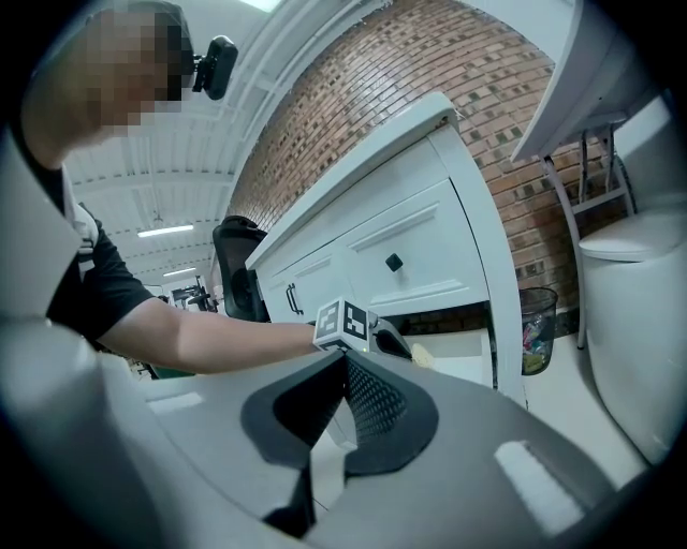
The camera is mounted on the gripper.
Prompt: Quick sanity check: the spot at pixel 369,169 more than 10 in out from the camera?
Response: Yep

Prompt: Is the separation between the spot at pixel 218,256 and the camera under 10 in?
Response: Nope

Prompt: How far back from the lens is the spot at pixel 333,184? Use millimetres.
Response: 339 mm

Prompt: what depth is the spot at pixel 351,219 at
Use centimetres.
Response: 37.3 cm

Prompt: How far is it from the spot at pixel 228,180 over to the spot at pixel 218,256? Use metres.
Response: 2.580 m

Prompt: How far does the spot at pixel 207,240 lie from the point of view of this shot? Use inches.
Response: 142.2 in

